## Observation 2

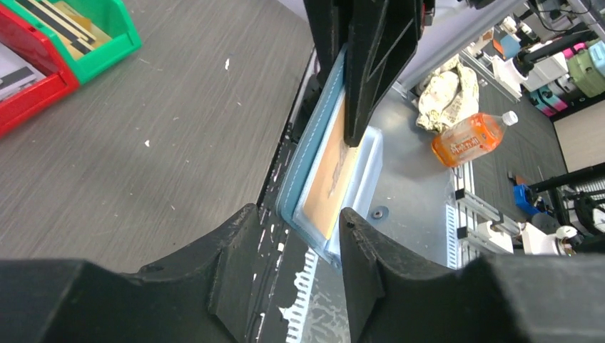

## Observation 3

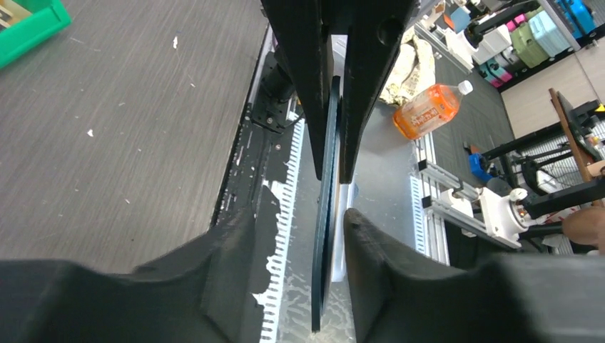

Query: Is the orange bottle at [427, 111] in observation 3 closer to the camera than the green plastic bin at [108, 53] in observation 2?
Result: no
